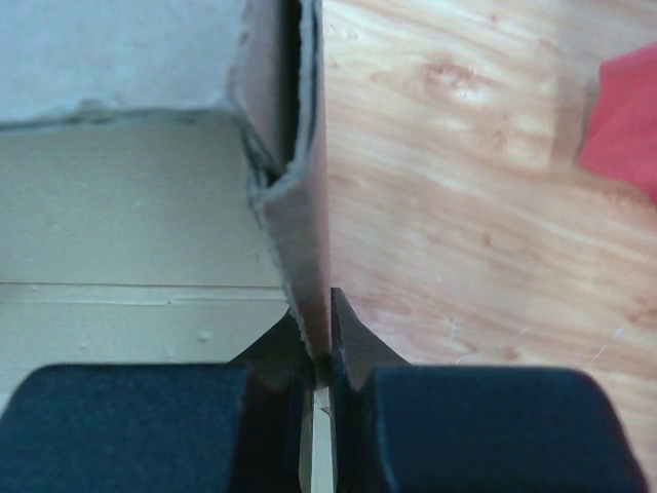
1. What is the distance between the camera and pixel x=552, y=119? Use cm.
29.8 cm
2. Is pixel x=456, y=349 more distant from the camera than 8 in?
yes
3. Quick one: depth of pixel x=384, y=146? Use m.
0.289 m
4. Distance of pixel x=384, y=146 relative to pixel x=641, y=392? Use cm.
26.0 cm
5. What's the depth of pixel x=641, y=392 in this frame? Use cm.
28.9 cm
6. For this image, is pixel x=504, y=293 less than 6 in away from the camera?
no
